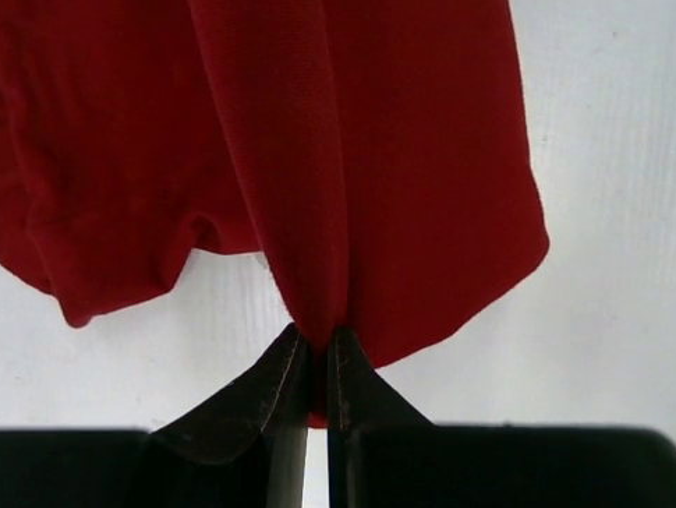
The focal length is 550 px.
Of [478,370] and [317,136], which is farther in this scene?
[478,370]

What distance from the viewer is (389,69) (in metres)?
0.19

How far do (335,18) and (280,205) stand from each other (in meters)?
0.09

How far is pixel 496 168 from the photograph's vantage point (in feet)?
0.68

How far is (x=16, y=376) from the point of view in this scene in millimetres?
282

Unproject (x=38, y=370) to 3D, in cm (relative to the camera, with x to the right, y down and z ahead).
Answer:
(-15.7, 6.1, 28.1)

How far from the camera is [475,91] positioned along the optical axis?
20.1 centimetres

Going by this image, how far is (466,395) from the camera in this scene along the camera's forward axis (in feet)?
0.96

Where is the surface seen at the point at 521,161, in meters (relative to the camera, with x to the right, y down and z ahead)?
(0.072, -0.036, 0.213)

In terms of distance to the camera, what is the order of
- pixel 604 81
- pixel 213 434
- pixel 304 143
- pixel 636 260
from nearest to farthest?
pixel 213 434 → pixel 304 143 → pixel 604 81 → pixel 636 260

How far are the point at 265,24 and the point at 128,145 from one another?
137 mm

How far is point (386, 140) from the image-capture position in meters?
0.20

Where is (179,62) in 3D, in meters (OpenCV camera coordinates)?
(-0.068, -0.083, 0.237)

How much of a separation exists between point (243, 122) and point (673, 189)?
234 mm

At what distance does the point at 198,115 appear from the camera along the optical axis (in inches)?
9.55

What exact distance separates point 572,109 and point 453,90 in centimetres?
9.0

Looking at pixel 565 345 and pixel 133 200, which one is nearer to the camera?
pixel 133 200

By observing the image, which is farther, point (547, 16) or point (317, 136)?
point (547, 16)

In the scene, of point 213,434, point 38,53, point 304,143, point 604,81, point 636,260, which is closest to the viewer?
point 213,434

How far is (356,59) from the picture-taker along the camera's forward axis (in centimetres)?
19.1

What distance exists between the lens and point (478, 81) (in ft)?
0.66

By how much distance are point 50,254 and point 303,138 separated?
164 mm

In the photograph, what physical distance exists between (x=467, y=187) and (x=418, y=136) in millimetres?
28
